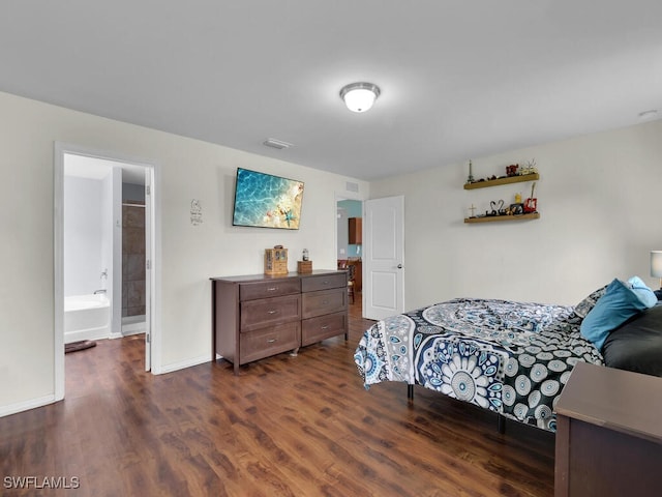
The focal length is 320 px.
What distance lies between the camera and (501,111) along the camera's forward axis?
2705 mm

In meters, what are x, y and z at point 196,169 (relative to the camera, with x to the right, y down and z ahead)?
(-1.43, -0.84, 3.36)

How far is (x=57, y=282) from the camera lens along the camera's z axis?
8.27 feet

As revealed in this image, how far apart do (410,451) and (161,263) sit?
268cm

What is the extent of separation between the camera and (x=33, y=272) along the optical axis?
8.00 feet

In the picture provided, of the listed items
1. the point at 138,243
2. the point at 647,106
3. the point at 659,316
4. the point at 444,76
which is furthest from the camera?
the point at 138,243

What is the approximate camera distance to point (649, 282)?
9.95 feet

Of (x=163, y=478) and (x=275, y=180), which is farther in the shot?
(x=275, y=180)

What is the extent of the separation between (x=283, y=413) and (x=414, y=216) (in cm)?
342

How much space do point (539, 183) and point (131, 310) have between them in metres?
5.81

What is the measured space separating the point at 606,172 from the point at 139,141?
462 centimetres

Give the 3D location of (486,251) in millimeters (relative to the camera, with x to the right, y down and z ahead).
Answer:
(2020, 34, 4098)

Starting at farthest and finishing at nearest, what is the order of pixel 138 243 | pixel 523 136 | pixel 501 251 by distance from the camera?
pixel 138 243 > pixel 501 251 > pixel 523 136

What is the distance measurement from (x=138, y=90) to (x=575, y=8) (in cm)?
271

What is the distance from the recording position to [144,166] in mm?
3049

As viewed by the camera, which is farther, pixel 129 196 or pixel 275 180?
pixel 129 196

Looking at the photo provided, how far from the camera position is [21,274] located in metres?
2.39

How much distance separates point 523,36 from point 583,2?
10.9 inches

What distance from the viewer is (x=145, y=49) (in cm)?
183

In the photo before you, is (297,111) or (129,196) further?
(129,196)

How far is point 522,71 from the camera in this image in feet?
6.86

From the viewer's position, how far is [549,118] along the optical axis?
287cm

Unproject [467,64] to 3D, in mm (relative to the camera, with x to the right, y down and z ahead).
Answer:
(863, -1165, 2004)
